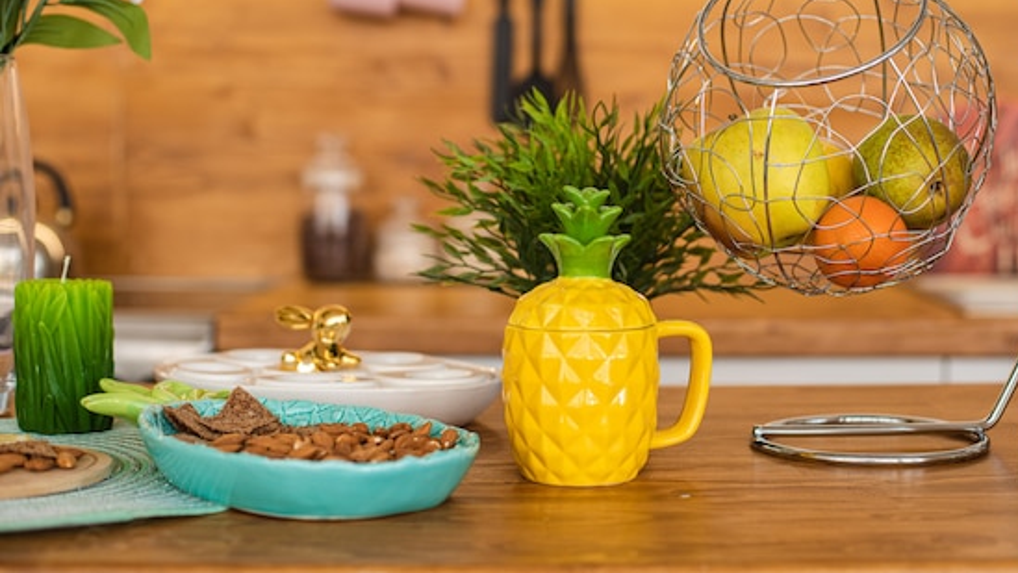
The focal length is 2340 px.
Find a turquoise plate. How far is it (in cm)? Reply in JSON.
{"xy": [308, 477], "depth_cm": 132.9}
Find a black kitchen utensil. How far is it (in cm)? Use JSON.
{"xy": [503, 38], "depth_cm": 312.7}
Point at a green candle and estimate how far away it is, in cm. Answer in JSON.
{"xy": [62, 353], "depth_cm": 154.8}
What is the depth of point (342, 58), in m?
3.170
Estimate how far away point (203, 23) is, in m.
3.163
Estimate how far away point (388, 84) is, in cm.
317.6
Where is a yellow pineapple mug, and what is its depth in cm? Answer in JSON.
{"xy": [592, 382], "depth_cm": 143.6}
